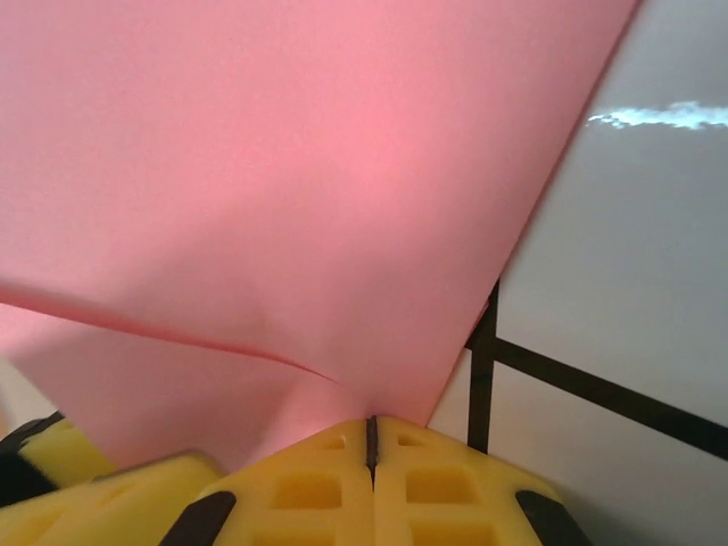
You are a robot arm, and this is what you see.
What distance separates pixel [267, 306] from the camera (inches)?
3.5in
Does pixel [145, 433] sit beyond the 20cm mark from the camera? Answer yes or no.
No
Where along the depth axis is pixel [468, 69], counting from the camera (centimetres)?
5.2cm
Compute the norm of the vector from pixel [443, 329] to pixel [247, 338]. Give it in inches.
1.8in
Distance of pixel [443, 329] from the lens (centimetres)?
7.0cm
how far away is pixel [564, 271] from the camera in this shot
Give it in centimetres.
5.4cm
